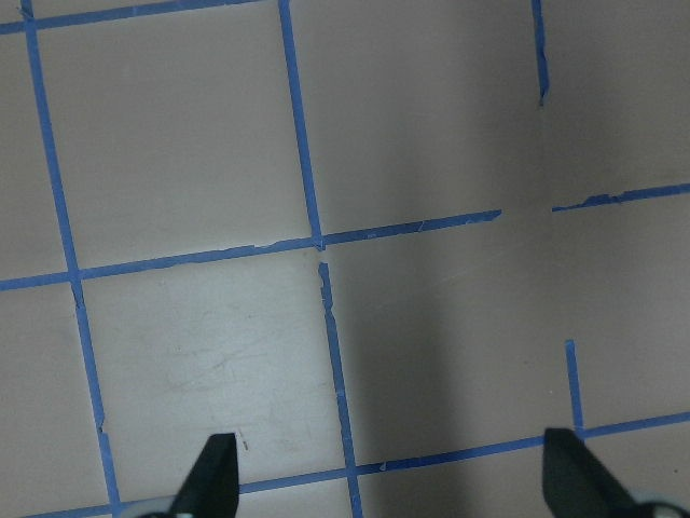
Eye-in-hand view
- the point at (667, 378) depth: 52 cm
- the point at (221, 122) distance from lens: 48 cm
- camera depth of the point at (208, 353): 50 cm
